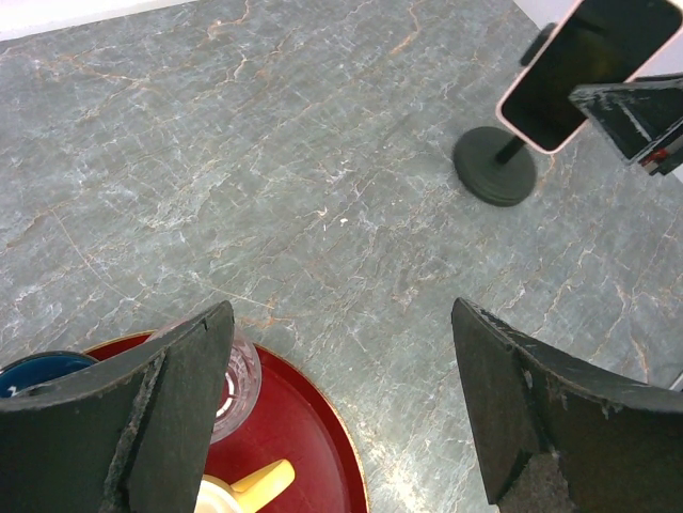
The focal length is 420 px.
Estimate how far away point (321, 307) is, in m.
0.409
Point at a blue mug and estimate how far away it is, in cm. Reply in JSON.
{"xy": [41, 368], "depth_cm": 26.0}
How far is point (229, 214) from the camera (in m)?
0.424
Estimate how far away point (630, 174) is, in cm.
59.4
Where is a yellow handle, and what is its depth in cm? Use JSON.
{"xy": [254, 491], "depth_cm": 25.1}
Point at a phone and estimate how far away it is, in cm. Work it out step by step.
Pixel: (605, 40)
Endpoints: (558, 25), (613, 82)
Size in the image = √((613 − 558)² + (82 − 25)²) = 79 px
Real size ≈ 6.5 cm
Depth = focal length × real size ÷ size in the image = 420 × 6.5 ÷ 79 = 34.6 cm
